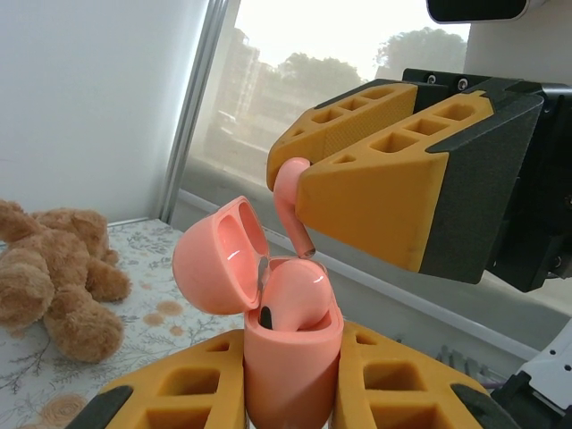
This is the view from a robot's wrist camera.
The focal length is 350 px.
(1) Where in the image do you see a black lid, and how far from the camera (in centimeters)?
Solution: There isn't a black lid in this view.
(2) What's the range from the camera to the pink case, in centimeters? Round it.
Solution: Approx. 7 cm
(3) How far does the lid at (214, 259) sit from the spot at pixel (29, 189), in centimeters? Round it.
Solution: Approx. 72 cm
